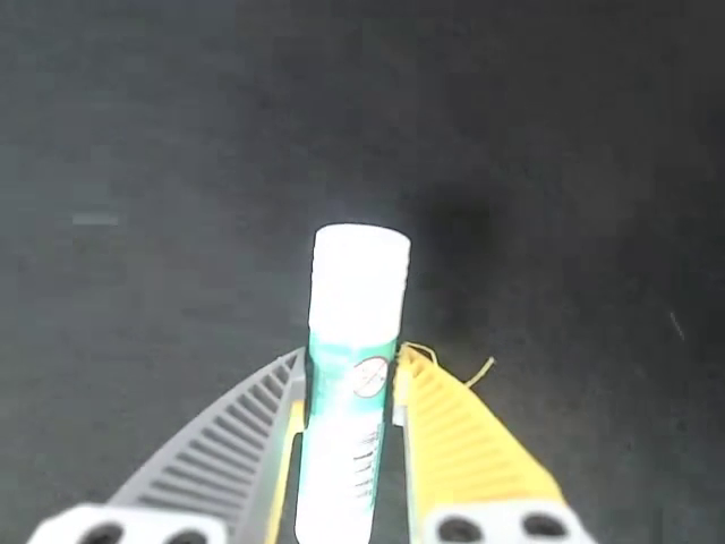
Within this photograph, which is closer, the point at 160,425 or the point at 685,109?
the point at 685,109

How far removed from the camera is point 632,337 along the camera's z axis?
0.140 metres

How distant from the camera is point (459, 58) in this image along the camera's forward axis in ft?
0.422

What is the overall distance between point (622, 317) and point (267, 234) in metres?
0.102

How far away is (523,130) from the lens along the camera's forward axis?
0.133 meters

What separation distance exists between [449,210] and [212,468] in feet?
0.296

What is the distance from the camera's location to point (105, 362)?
0.581 ft

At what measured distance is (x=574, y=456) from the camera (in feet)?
0.515

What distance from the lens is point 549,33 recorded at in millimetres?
124

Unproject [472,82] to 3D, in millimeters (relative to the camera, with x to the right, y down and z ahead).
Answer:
(31, -46, 130)

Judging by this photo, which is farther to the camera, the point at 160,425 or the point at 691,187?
the point at 160,425

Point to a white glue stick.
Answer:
(357, 306)

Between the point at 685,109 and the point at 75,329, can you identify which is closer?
the point at 685,109

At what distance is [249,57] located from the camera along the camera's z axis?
140mm

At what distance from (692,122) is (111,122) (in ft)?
0.510

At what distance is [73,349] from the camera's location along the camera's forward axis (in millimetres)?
178

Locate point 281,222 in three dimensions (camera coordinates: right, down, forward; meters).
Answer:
(-0.020, -0.013, 0.152)

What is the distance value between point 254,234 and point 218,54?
50mm
